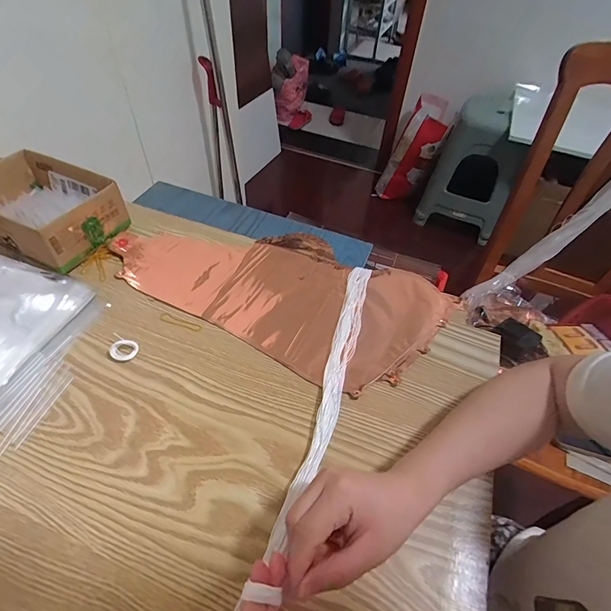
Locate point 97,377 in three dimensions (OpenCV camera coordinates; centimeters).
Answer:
(-22.4, 7.8, 40.3)

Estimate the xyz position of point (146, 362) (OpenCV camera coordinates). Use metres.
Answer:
(-0.178, 0.063, 0.417)

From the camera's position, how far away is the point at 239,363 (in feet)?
1.39

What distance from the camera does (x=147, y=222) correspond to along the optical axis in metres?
0.57

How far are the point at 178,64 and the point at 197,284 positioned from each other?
0.84 m

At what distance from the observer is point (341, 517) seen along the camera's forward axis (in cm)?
24.3

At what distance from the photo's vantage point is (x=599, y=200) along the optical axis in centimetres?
83.3

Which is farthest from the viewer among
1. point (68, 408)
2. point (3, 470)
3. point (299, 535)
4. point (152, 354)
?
point (152, 354)

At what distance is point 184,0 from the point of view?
0.90m

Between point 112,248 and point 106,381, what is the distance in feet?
0.69

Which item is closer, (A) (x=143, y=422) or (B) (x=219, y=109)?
(A) (x=143, y=422)

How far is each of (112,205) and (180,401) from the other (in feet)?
0.98

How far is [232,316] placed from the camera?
1.512ft

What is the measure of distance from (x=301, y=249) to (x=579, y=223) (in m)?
0.70

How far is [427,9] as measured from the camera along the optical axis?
1216 mm

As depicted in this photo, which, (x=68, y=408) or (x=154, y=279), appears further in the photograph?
(x=154, y=279)

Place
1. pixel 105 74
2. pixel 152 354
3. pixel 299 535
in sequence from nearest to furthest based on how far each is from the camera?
1. pixel 299 535
2. pixel 152 354
3. pixel 105 74

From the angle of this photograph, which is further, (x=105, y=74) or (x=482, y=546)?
(x=105, y=74)

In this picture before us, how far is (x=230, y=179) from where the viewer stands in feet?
4.07

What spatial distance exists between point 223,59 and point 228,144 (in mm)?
264

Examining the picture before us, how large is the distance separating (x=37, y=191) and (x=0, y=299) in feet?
0.67

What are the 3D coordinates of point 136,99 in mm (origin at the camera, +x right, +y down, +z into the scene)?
(-516, -628, 1142)

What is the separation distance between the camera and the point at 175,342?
0.44 meters
